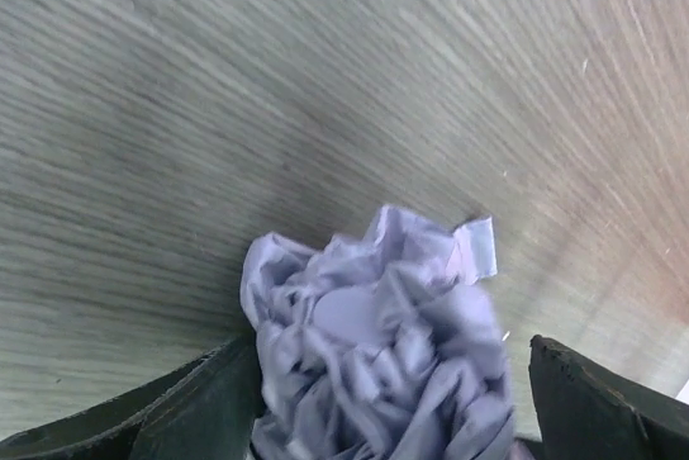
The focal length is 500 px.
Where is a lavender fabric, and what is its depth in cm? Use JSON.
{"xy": [384, 437], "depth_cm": 11.5}
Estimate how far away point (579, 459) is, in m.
0.108
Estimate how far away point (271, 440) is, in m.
0.127
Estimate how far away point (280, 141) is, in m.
0.127
